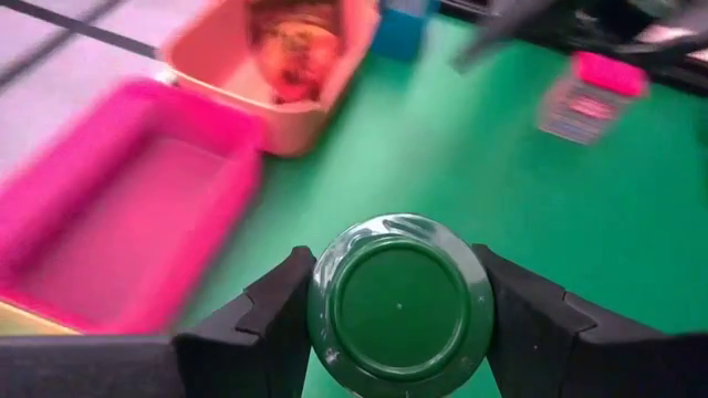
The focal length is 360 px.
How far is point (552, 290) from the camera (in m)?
0.075
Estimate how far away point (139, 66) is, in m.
1.572
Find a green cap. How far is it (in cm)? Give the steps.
Pixel: (402, 309)
Edges: (309, 306), (492, 306)
Apparent size = 492 - 309 = 183 px
Physical size ≈ 4.2 cm
Distance from the camera = focal length * physical size / apparent size = 360 * 4.2 / 183 = 8.3 cm
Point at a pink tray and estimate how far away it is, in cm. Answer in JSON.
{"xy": [122, 209], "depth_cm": 30.1}
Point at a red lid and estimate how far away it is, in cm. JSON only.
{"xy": [601, 71], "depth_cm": 37.1}
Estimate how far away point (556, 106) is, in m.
0.409
